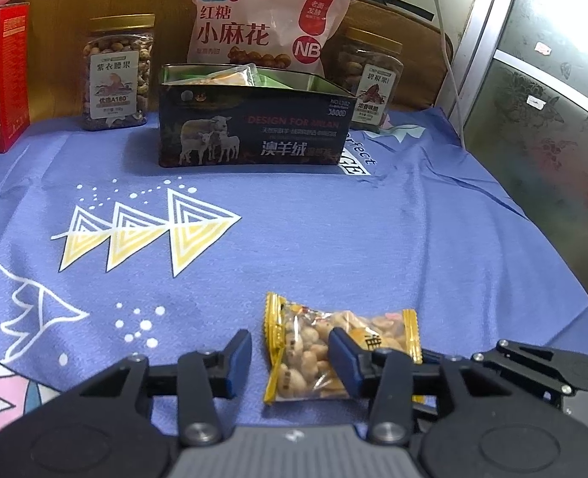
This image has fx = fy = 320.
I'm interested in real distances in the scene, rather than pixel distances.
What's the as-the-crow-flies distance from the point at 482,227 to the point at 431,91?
0.417 metres.
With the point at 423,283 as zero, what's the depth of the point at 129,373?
-0.154 metres.
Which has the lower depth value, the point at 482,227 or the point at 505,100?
The point at 482,227.
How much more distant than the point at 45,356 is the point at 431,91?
0.474 metres.
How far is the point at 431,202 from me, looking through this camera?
0.334 metres.
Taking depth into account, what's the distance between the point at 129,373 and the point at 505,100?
0.701 metres.
